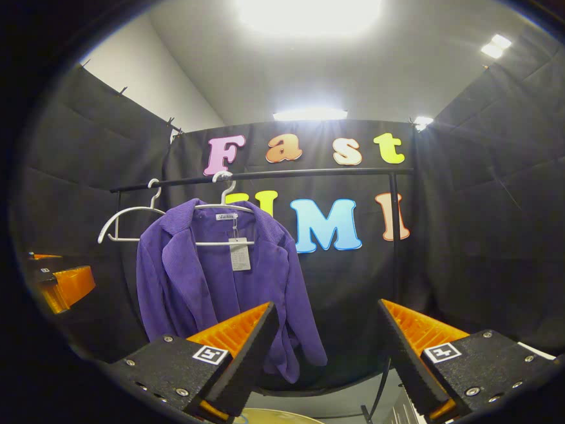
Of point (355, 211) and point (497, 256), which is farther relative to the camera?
point (355, 211)

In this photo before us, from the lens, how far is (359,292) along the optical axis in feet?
2.92

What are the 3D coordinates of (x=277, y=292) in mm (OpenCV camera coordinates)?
(-20, 231, 497)

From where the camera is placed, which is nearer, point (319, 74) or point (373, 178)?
point (373, 178)

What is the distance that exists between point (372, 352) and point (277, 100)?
3099 millimetres

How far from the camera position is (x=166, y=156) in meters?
1.33

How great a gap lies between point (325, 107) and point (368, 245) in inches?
93.72

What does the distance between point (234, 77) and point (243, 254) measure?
8.044ft

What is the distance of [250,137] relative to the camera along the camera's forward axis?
1.30 m

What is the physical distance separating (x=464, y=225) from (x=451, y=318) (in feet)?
1.70

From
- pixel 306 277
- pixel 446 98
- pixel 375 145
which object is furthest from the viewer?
pixel 446 98

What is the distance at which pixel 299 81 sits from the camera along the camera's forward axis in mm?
2014

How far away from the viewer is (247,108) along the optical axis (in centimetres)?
258.6

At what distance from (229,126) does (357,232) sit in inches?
46.57

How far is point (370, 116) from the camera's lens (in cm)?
253.6

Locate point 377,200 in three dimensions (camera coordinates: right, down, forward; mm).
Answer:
(498, -68, 1008)

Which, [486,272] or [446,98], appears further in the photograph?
[446,98]

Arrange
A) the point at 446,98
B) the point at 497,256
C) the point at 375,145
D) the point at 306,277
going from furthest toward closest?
the point at 446,98, the point at 375,145, the point at 306,277, the point at 497,256

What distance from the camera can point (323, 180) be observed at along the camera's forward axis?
1108mm

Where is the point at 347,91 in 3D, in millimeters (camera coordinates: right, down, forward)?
(720, -1725, 2093)

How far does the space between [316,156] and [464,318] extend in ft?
4.14

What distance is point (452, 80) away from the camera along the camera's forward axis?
1377mm

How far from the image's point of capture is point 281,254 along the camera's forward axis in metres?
0.51
